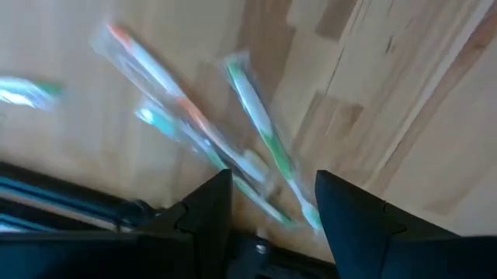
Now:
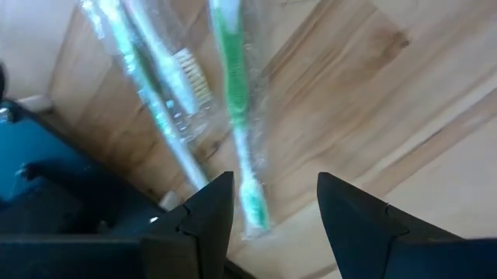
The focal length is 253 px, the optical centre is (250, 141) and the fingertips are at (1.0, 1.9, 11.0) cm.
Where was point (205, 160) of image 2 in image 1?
[275, 202]
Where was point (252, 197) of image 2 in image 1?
[311, 213]
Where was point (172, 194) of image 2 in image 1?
[261, 227]
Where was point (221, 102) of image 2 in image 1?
[275, 170]
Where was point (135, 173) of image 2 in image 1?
[237, 222]
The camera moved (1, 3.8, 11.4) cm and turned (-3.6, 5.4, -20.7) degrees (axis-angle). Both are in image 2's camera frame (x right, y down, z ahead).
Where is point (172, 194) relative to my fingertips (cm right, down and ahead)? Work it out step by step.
Match in image 1: (261, 227)
Lens distortion: small
With the camera's turn undone = (261, 227) rotated by (3.6, -5.4, 20.7) degrees = (210, 205)
Shift in x = 210 - 172 = 38 px
Pixels from centre = 210 - 250 = -40 px
Depth = (focal length * move right - pixels from centre * move ahead) / shift = (253 * 1 - (-40) * 11.4) / 38 = (253 - (-456)) / 38 = 709 / 38 = 18.7 cm
Right of the camera = (x - centre x) * depth / focal length = (172 - 250) * 18.7 / 253 = -5.8 cm
Down from the camera = (y - centre y) * depth / focal length = (194 - 141) * 18.7 / 253 = 3.9 cm
Offset = (right, down, depth) - fingertips = (-5.8, 3.9, 18.7) - (1.0, 1.9, 11.0) = (-6.8, 2.0, 7.7) cm
Between the fingers? no
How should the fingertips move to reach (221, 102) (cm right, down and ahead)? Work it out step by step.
Match in image 1: (275, 170)
Lens distortion: small
With the camera's turn undone = (275, 170) rotated by (3.6, -5.4, 20.7) degrees = (243, 157)
Shift in y = 157 - 102 = 55 px
Pixels from centre = 157 - 141 = 16 px
Depth = (focal length * move down - pixels from centre * move ahead) / shift = (253 * 3.8 - 16 * 11.4) / 55 = (961.4 - 182.4) / 55 = 779 / 55 = 14.2 cm
Right of the camera = (x - centre x) * depth / focal length = (221 - 250) * 14.2 / 253 = -1.6 cm
Down from the camera = (y - centre y) * depth / focal length = (102 - 141) * 14.2 / 253 = -2.2 cm
Offset = (right, down, depth) - fingertips = (-1.6, -2.2, 14.2) - (1.0, 1.9, 11.0) = (-2.6, -4.1, 3.2) cm
Between the fingers? no
